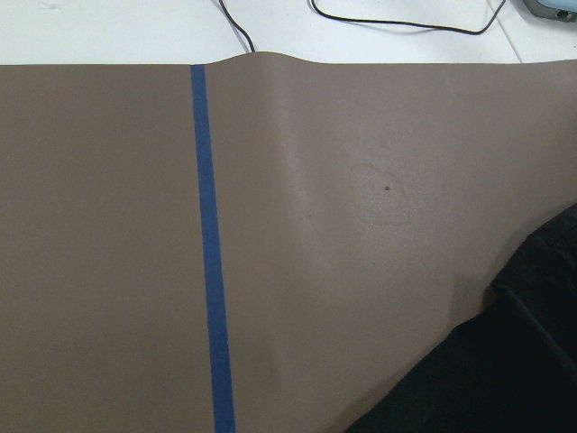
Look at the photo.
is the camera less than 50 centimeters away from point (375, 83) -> yep
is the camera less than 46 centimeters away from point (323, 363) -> yep
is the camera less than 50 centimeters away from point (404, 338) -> yep
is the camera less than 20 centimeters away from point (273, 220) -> nope
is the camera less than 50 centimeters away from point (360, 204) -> yep
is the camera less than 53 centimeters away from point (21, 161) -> yep
